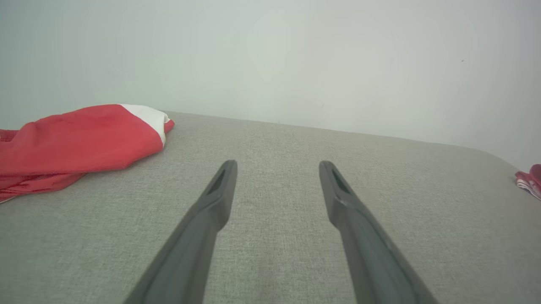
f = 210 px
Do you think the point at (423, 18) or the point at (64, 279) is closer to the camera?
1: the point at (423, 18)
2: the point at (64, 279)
2: the point at (64, 279)
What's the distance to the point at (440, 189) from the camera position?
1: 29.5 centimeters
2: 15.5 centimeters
1: 29.5 centimeters
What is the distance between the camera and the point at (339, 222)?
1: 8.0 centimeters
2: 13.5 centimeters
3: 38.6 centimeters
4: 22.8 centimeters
1: 8.0 centimeters
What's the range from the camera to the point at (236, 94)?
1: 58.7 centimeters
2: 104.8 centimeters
1: 58.7 centimeters
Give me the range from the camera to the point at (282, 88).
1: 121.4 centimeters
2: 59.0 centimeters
2: 59.0 centimeters
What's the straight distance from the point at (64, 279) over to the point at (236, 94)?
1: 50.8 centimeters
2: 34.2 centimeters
1: 50.8 centimeters
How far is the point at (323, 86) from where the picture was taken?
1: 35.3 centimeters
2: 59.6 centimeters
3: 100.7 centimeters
2: 59.6 centimeters
